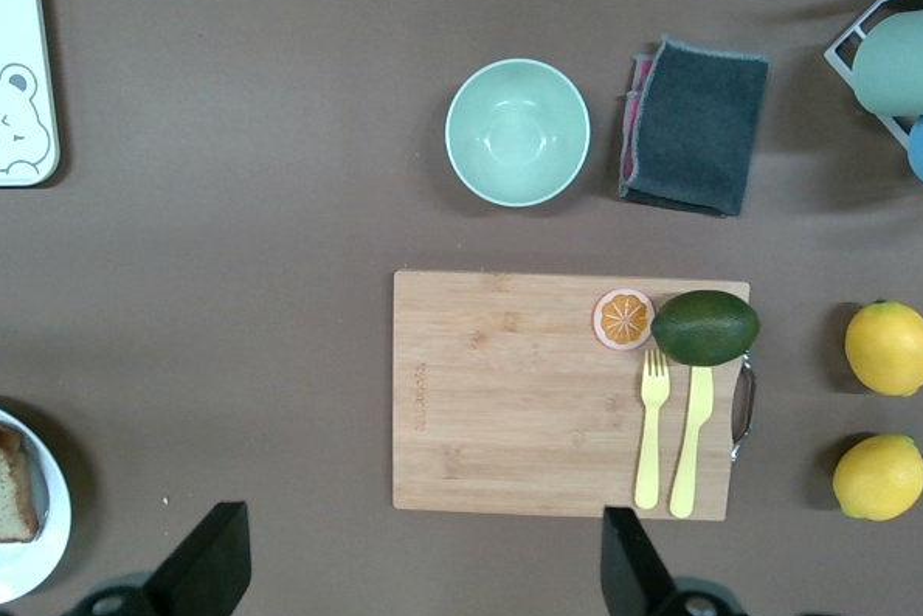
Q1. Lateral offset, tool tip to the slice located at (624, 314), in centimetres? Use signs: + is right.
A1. 15.5

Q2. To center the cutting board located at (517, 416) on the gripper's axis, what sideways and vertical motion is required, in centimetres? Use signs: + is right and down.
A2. (5.9, 9.7)

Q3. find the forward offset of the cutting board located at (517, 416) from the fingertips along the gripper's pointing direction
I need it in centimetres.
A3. 40.2

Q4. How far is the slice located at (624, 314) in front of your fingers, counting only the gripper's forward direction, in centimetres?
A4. 38.9

